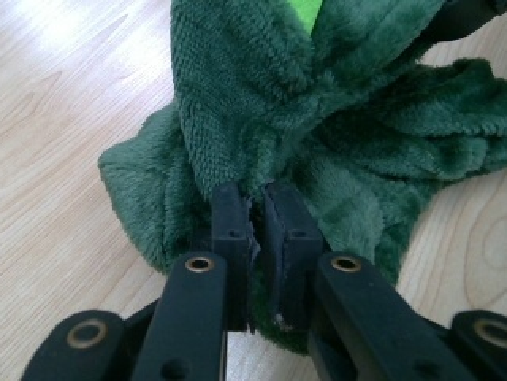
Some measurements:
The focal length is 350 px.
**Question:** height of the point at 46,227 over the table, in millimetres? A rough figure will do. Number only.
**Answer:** 0

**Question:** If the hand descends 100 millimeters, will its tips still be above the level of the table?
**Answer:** no

